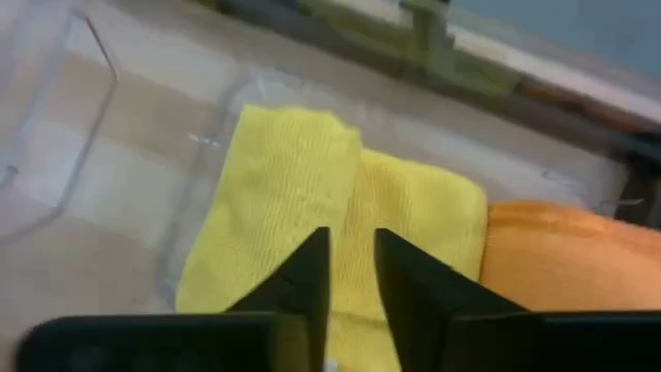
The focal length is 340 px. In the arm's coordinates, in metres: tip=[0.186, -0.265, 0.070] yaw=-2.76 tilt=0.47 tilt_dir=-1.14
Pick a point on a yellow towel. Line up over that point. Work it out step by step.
Yellow towel: at (304, 181)
Spot straight below the gripper: (351, 233)
Gap right in the image ≈ -0.022 m
Gap up in the image ≈ 0.024 m
Image right, in the arm's axes = (cos(yaw), sin(yaw)) = (cos(-2.76), sin(-2.76)) = (-0.928, -0.372)
Image up, in the arm's axes = (-sin(yaw), cos(yaw)) = (0.372, -0.928)
Move = gap right * image right + gap up * image up = -0.022 * (-0.928, -0.372) + 0.024 * (0.372, -0.928) = (0.029, -0.014) m
Goal = tip + move = (0.186, -0.265) + (0.029, -0.014) = (0.215, -0.279) m
Length of the move = sqrt(0.029^2 + (-0.014)^2) = 0.032 m
Lined up already (within 0.02 m)? 0.032 >= 0.02, so no
